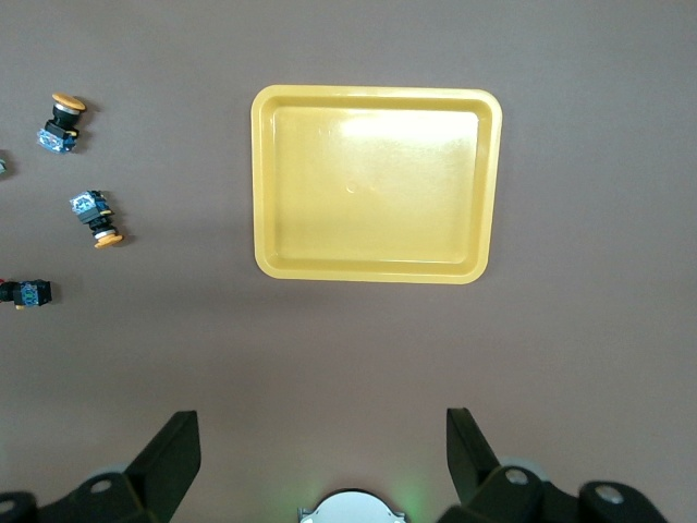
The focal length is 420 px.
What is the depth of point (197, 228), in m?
0.628
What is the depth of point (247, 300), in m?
0.652
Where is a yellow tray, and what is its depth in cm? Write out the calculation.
Pixel: (376, 177)
Edge pixels: (253, 181), (495, 187)
Size in the image = sqrt((495 - 253)**2 + (187 - 181)**2) = 242 px
True size ~ 33.0 cm
Distance from the camera = focal length * true size / size in the image = 420 * 33.0 / 242 = 57.3 cm
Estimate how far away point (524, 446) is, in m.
0.692
